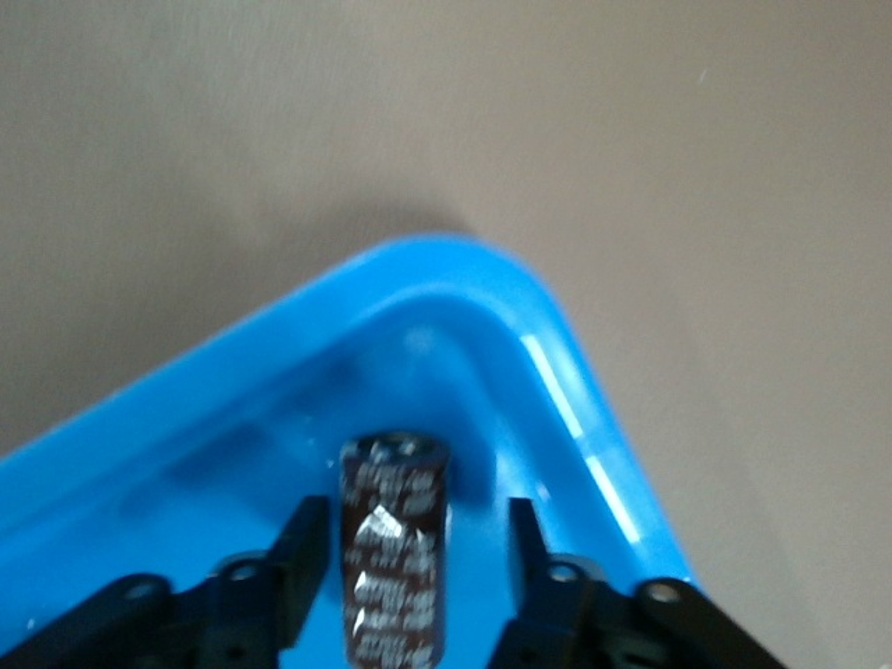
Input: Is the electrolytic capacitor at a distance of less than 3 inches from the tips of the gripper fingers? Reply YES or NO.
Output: YES.
